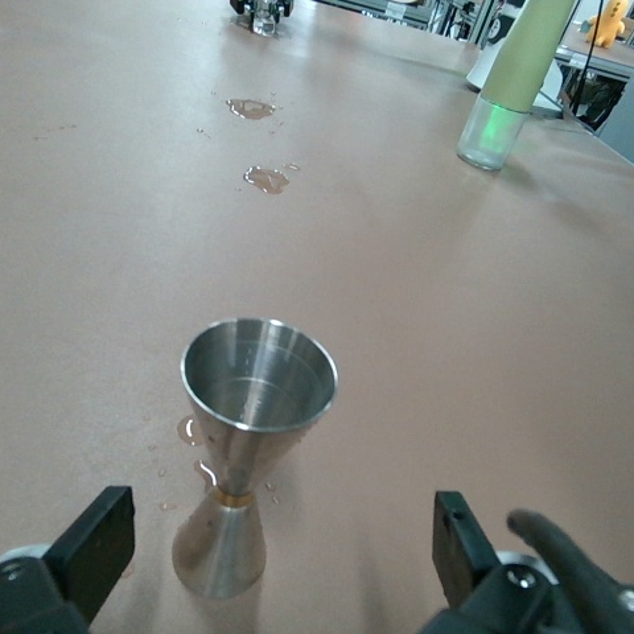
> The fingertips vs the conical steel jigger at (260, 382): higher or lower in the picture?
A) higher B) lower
B
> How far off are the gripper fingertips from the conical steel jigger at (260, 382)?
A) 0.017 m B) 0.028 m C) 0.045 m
C
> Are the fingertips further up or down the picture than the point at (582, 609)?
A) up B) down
A
